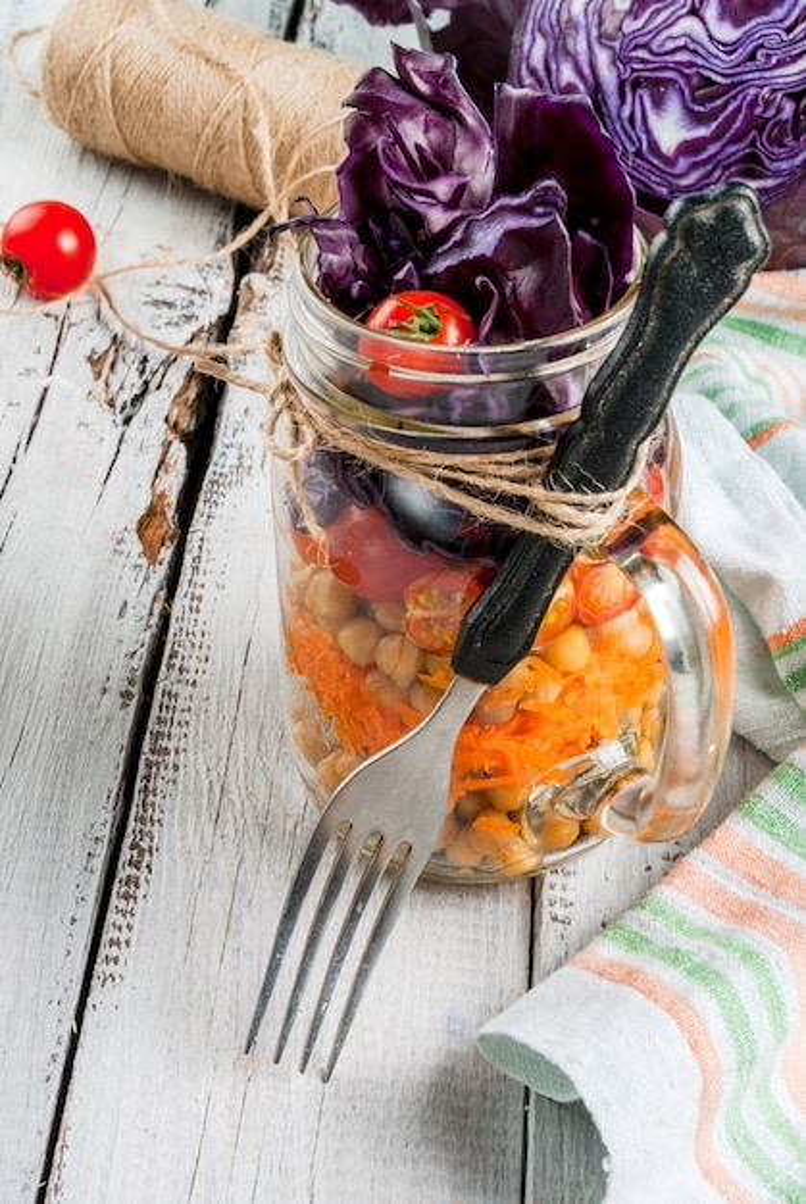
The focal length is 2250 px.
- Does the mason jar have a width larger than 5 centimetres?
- Yes
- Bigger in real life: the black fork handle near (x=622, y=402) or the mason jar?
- The mason jar
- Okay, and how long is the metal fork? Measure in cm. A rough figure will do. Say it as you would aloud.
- Eighteen centimetres
